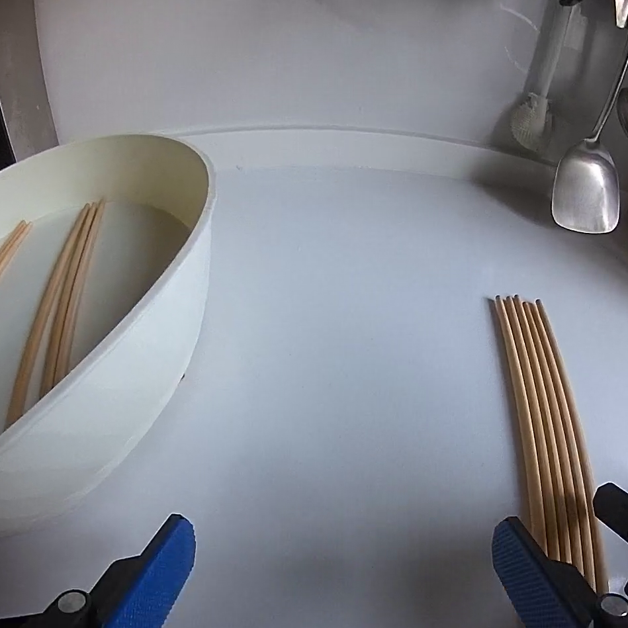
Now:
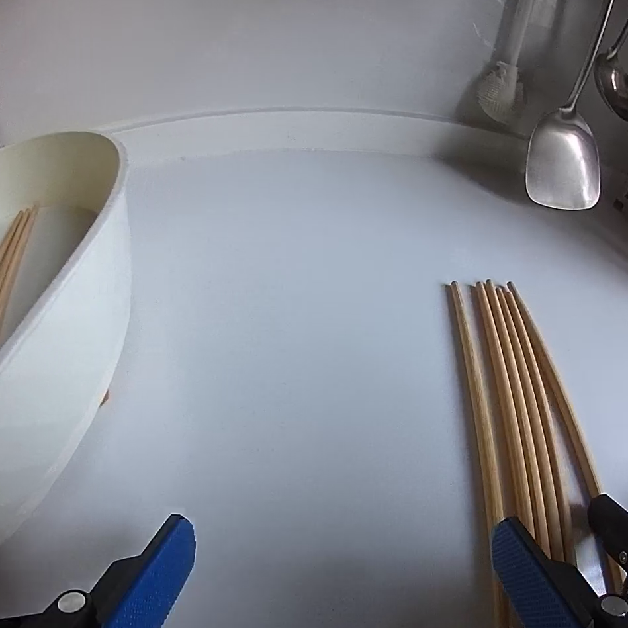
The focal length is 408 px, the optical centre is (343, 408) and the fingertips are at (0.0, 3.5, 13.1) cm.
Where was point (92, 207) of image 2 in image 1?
[167, 208]
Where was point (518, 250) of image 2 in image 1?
[543, 270]
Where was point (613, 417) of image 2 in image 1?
[620, 424]
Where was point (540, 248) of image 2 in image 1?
[564, 268]
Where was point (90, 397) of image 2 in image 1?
[168, 384]
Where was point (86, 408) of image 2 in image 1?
[164, 394]
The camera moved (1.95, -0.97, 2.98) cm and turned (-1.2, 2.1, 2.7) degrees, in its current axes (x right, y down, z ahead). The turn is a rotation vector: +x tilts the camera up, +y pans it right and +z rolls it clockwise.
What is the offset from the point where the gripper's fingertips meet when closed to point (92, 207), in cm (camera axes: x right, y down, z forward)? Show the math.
Same point in image 1: (167, 208)
Lens distortion: too large to triangulate
Estimated depth ≈ 20.2 cm
Right of the camera ≈ -16.1 cm
Down from the camera ≈ -13.0 cm
Offset = (right, down, depth) − fingertips = (-16.1, -13.0, 20.2) − (0.0, 3.5, 13.1) = (-16.1, -16.5, 7.1) cm
Between the fingers? no
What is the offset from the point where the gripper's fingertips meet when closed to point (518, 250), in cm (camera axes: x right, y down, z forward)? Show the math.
Same point in image 1: (543, 270)
Lens distortion: too large to triangulate
Estimated depth ≈ 26.3 cm
Right of the camera ≈ 12.9 cm
Down from the camera ≈ -11.6 cm
Offset = (right, down, depth) − fingertips = (12.9, -11.6, 26.3) − (0.0, 3.5, 13.1) = (12.9, -15.1, 13.2) cm
Between the fingers? no
